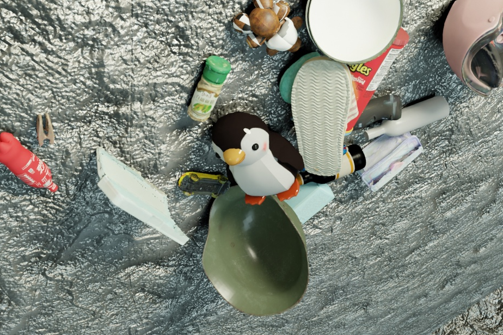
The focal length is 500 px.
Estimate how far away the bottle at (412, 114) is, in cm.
109.9
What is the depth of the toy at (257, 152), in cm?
92.1
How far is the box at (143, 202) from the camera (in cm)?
86.3
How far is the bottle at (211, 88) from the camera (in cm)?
82.1
